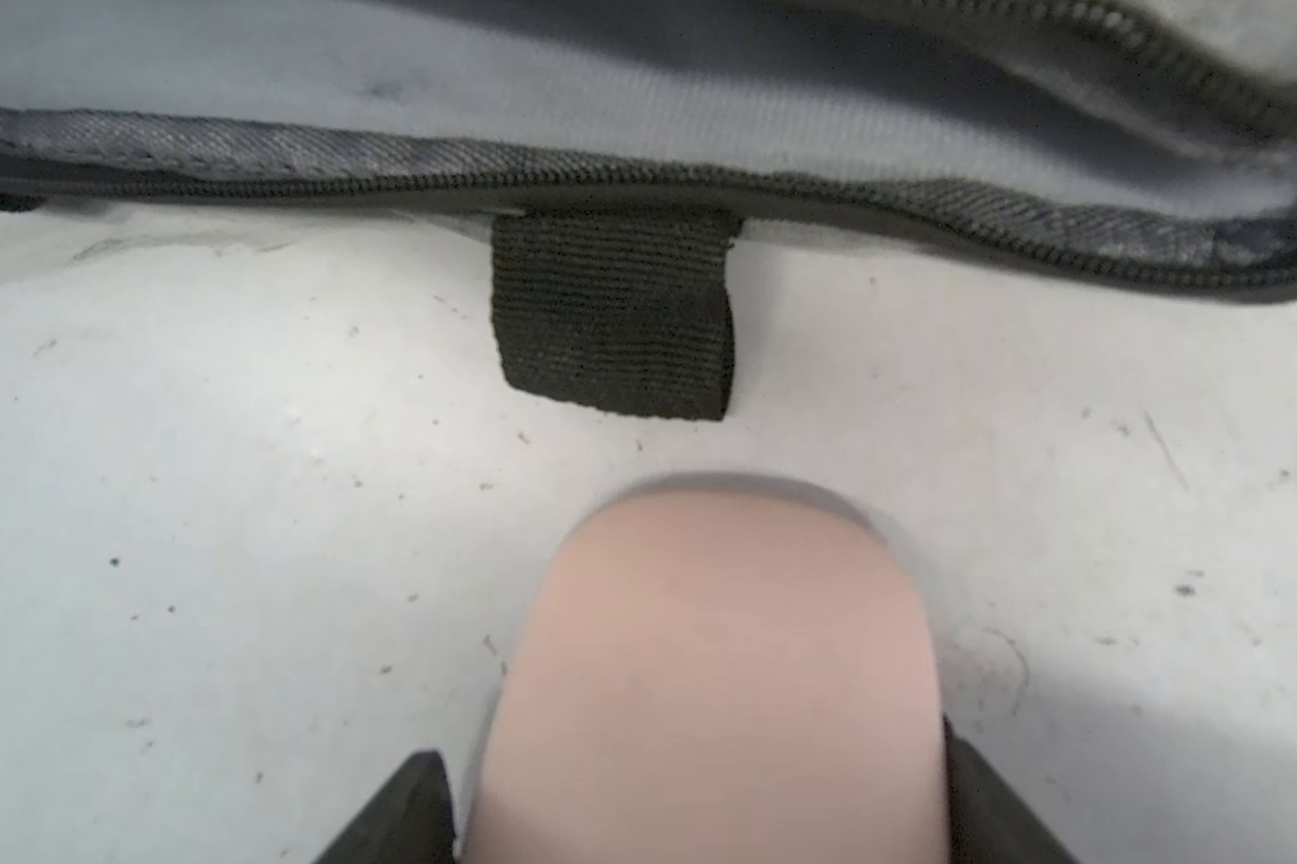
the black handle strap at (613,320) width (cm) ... 4
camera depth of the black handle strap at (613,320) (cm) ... 11
